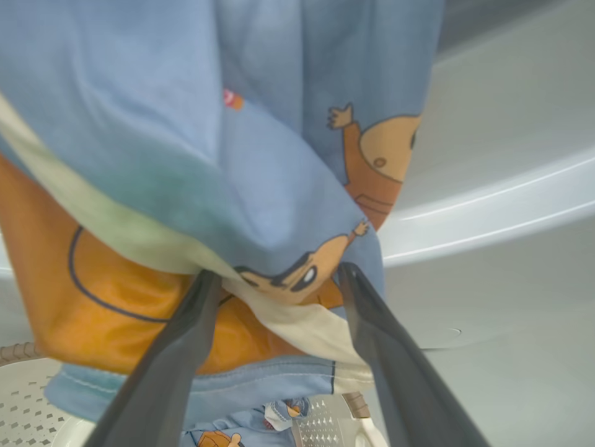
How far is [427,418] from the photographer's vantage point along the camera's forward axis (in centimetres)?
5.8

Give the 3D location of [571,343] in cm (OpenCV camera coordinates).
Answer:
(35.7, 15.5, 40.9)

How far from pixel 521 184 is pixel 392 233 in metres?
0.05

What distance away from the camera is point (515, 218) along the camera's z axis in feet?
0.37

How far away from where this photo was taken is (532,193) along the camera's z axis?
10.7 cm

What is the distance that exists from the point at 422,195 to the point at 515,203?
3.1 centimetres

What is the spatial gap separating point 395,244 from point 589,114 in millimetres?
70

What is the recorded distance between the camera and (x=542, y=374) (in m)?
0.38

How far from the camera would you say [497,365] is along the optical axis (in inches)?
14.78

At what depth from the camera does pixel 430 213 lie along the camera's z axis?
120mm

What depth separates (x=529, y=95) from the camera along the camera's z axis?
3.14 inches

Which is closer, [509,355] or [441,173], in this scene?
[441,173]

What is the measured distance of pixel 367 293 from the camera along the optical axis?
86 millimetres

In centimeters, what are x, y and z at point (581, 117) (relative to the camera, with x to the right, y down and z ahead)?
(7.8, -2.9, 8.6)

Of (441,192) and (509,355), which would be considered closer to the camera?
(441,192)

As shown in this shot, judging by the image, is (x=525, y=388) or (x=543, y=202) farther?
(x=525, y=388)

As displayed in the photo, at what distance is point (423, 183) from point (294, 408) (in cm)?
21.5
